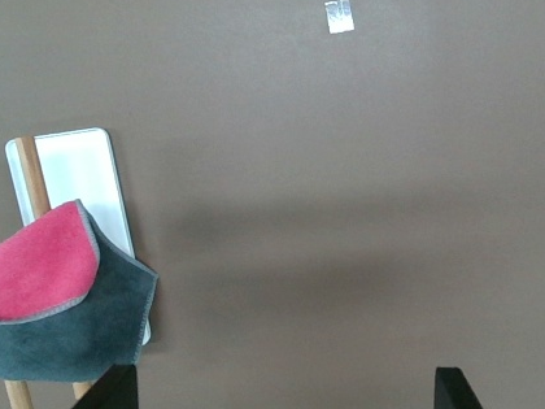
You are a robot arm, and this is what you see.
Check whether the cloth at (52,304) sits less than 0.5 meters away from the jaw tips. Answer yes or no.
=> Yes
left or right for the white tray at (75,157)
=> left
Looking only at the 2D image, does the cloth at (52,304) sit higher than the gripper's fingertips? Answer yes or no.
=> Yes
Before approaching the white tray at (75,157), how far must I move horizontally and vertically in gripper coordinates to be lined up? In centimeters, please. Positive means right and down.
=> [-24.5, -6.0]
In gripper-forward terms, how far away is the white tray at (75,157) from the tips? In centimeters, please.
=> 36.3
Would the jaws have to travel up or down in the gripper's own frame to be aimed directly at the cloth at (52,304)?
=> down
